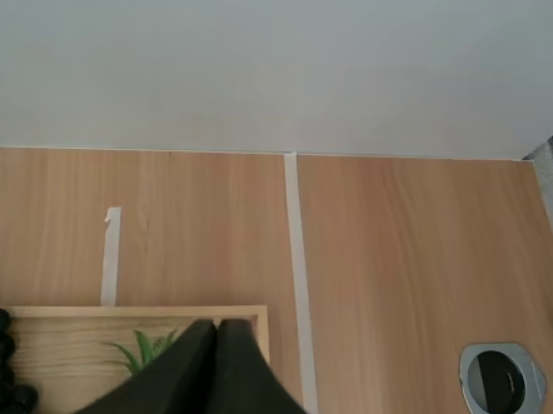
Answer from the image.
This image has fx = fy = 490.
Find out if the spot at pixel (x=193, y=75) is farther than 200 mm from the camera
yes
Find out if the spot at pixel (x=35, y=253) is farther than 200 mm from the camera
yes
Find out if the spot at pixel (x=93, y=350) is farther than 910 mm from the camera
no
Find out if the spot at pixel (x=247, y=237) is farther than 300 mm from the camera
yes
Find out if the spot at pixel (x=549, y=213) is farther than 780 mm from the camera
no
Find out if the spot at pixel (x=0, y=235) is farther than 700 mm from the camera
no
